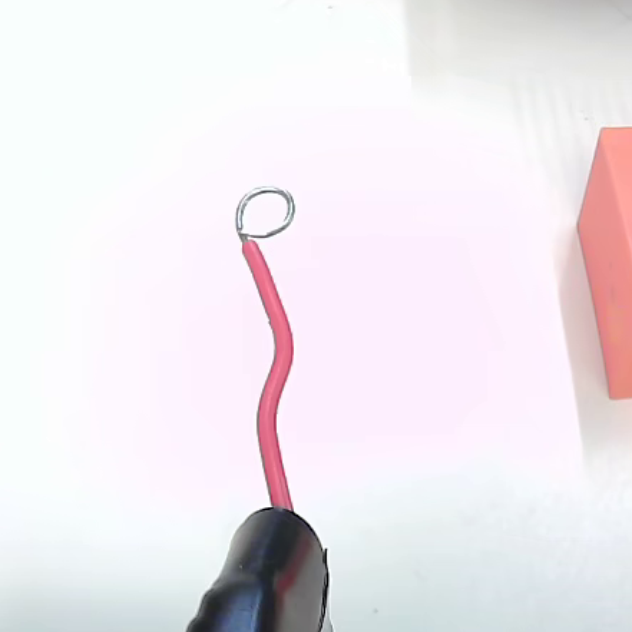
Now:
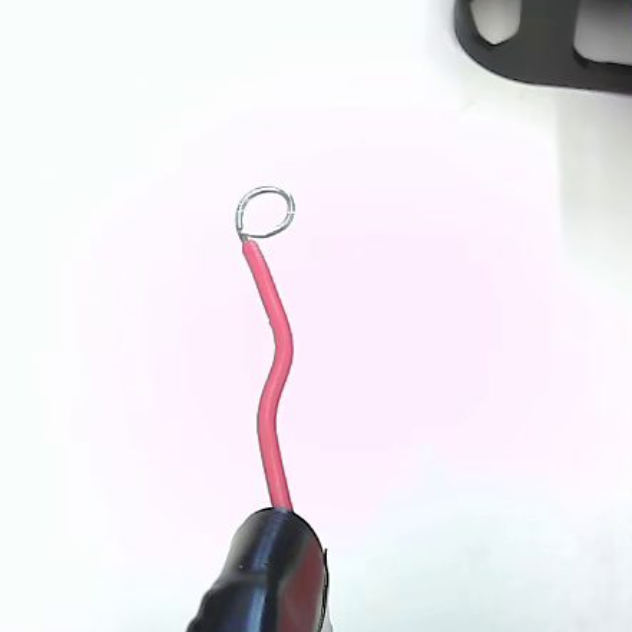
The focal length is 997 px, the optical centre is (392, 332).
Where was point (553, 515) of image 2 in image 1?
[424, 399]
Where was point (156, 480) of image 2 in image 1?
[1, 406]
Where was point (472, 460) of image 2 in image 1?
[327, 347]
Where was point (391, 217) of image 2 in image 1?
[229, 102]
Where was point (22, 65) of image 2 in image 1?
out of view
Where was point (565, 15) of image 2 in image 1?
out of view
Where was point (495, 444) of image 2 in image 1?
[351, 327]
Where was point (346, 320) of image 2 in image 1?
[184, 213]
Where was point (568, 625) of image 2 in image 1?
[452, 522]
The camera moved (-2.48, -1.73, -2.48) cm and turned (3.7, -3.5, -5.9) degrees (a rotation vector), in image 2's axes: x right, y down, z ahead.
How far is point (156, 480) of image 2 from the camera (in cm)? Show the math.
Match in image 1: (1, 406)
Lens distortion: too large to triangulate
Depth by eye: about 27.9 cm
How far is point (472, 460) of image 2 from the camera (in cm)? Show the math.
Match in image 1: (327, 347)
Lens distortion: small
Without the rotation = (327, 347) rotated by (-3.7, 3.5, 5.9) degrees = (383, 408)
Disparity in x = 383 - 472 = -89 px
Pixels from centre = 383 - 392 = -9 px
Depth = (focal length * move right - pixels from centre * move ahead) / disparity = (997 * (-2.48) - (-9) * (-2.48)) / (-89) = (-2472.56 - 22.32) / (-89) = -2494.88 / (-89) = 28.0 cm
